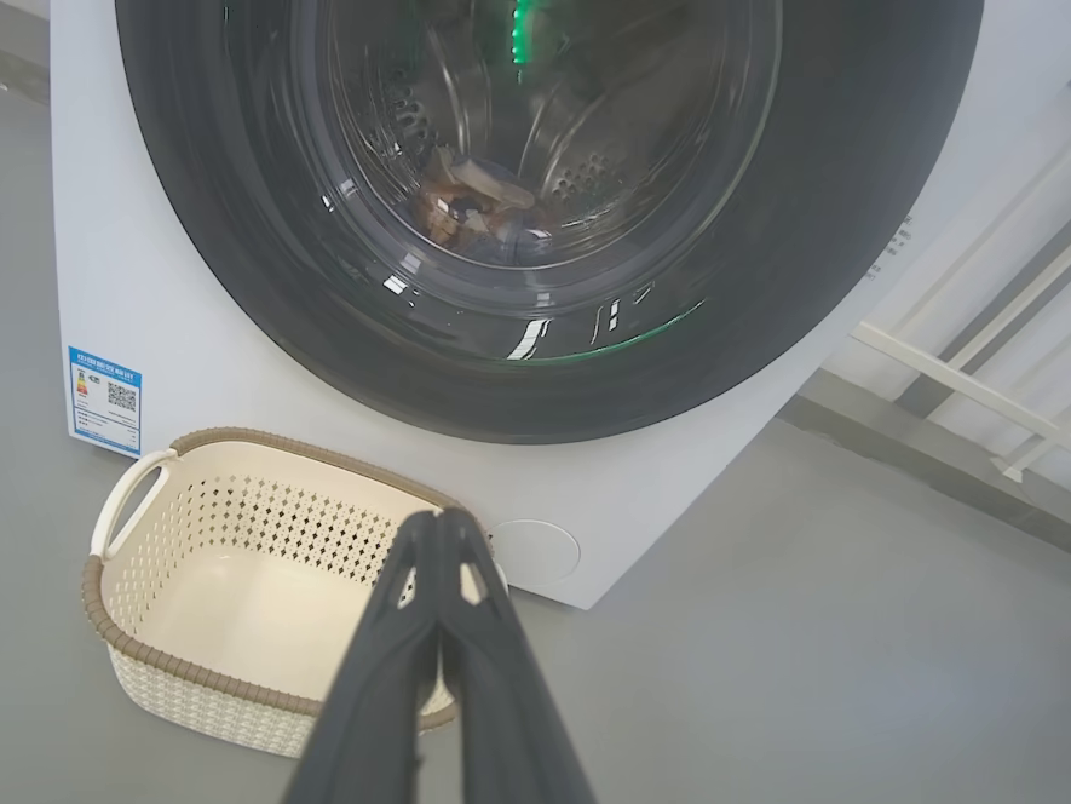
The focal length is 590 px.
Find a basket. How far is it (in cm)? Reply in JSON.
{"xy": [231, 576], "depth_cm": 54.8}
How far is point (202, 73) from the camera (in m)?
0.336
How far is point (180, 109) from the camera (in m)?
0.343
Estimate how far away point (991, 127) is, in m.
0.333
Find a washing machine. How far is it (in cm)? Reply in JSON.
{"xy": [344, 219], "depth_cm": 40.7}
